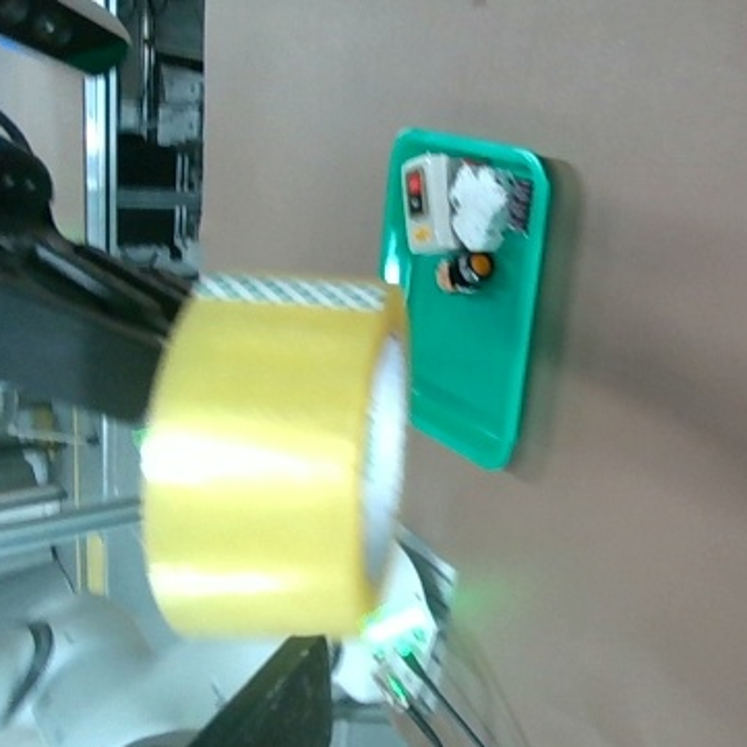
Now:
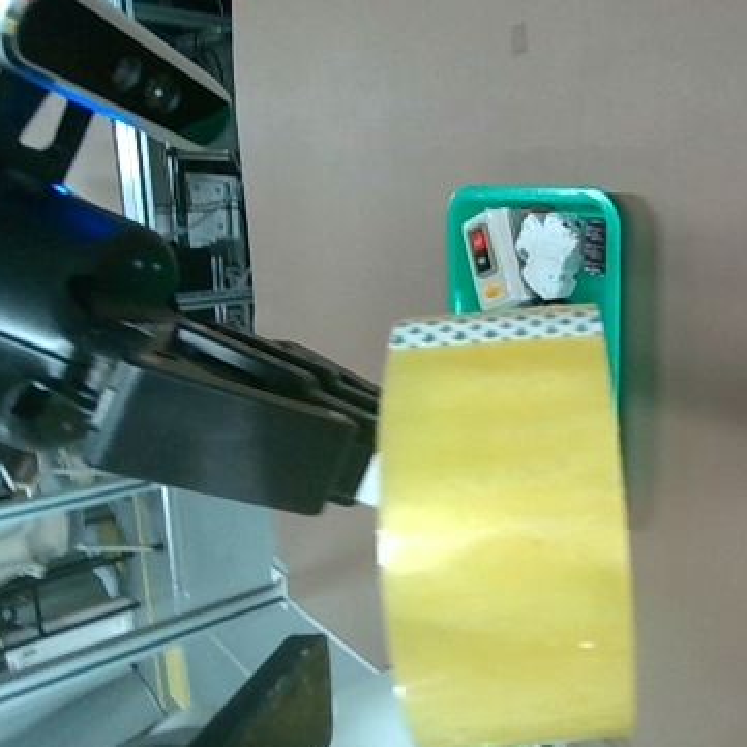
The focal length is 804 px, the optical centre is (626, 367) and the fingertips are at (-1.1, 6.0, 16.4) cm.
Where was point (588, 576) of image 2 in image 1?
[321, 508]
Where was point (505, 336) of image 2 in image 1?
[299, 302]
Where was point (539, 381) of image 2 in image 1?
[311, 343]
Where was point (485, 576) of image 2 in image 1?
[234, 498]
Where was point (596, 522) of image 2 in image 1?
[335, 464]
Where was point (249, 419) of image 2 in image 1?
[76, 336]
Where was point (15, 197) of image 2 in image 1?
out of view
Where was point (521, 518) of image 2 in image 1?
[271, 453]
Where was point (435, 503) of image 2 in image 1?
[200, 431]
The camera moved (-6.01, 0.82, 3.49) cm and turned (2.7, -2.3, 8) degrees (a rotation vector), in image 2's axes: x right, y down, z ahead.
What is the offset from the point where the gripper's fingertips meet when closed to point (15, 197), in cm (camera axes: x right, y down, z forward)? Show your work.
In image 1: out of view, so can't triangulate
Estimated depth ~ 23.8 cm
Right of the camera ~ -18.3 cm
Down from the camera ~ -5.1 cm
From the fingertips = (right, down, depth) - fingertips = (-18.3, -5.1, 23.8) - (-1.1, 6.0, 16.4) = (-17.2, -11.1, 7.4) cm
Between the fingers? no
